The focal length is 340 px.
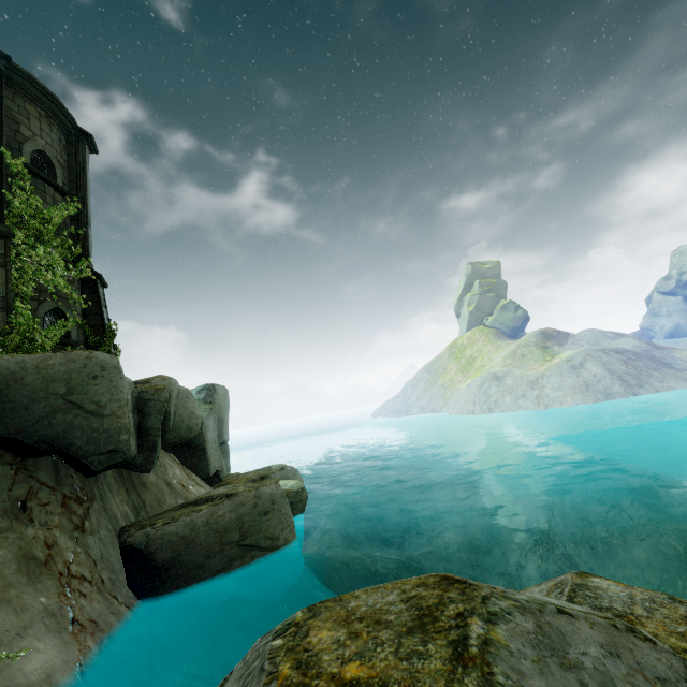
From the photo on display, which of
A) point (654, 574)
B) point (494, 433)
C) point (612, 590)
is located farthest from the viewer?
point (494, 433)

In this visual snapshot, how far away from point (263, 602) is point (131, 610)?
3.56 metres

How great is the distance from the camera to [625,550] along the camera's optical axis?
672 inches

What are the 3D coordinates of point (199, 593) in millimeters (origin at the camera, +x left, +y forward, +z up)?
(3036, 7223, -5248)

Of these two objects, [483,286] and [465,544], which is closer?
[465,544]

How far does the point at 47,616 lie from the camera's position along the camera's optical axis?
5.47m

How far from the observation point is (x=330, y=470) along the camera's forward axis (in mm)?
50062

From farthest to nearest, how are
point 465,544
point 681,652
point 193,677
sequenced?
point 465,544 → point 193,677 → point 681,652

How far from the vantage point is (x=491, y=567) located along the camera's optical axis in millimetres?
20188

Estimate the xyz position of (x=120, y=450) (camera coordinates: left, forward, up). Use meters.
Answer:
(5.01, 7.72, -2.40)

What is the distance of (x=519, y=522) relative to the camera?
2069cm

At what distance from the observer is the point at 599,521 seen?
18.4 meters

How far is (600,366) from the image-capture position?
2991 centimetres

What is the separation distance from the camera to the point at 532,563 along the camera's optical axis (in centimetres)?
1883

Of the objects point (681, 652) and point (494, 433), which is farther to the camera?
point (494, 433)

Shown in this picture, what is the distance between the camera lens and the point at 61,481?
7367mm

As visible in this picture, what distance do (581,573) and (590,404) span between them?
28.8 m

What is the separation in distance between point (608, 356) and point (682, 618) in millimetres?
34534

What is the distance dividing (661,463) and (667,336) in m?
42.8

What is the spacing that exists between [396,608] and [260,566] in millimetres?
7582

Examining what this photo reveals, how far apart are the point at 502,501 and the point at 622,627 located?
2384 centimetres

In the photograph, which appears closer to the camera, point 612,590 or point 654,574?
point 612,590

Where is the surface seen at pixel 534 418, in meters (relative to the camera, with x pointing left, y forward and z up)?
(-16.28, 29.34, -6.37)
